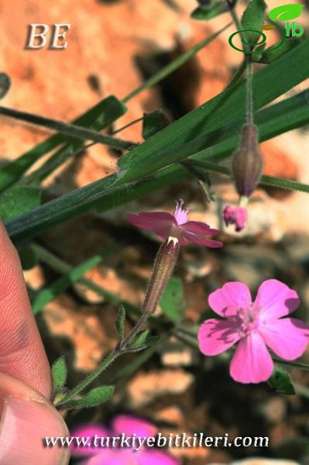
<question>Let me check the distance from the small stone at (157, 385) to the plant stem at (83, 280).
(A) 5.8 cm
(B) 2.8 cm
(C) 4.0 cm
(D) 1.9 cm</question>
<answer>(C)</answer>
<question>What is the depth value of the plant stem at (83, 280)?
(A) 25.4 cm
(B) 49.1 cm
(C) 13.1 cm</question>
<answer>(A)</answer>
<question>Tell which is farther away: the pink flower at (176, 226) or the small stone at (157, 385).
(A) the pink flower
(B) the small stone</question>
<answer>(B)</answer>
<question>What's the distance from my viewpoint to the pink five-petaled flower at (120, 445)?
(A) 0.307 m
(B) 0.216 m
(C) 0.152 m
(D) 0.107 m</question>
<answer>(B)</answer>
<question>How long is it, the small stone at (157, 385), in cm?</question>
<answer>1.6 cm.</answer>
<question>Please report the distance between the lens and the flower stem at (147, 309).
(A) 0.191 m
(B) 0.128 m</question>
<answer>(A)</answer>
